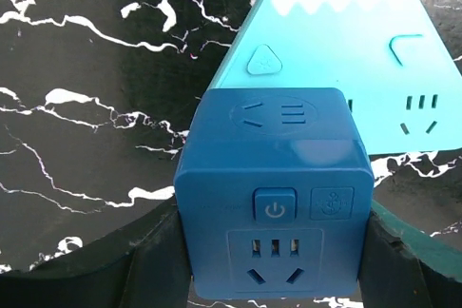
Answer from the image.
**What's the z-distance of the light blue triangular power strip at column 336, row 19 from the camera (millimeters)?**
Somewhere near 161 mm.

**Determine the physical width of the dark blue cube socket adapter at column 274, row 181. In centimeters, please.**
Something like 5.7 cm.

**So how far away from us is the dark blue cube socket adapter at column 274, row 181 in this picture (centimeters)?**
It's roughly 10.6 cm from the lens.

